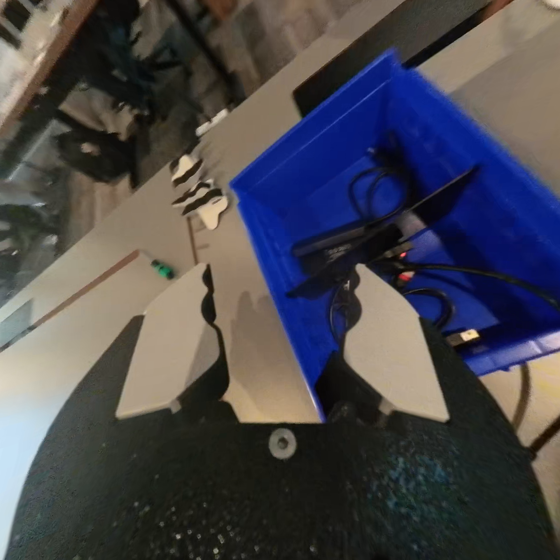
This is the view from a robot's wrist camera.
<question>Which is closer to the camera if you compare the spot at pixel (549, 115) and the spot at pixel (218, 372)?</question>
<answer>The spot at pixel (218, 372)</answer>
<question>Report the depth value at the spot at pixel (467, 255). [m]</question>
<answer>0.25m</answer>
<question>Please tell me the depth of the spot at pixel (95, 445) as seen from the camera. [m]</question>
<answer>0.05m</answer>
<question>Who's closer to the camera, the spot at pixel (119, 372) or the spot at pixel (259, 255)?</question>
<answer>The spot at pixel (119, 372)</answer>
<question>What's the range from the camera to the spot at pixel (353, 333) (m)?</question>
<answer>0.08m</answer>
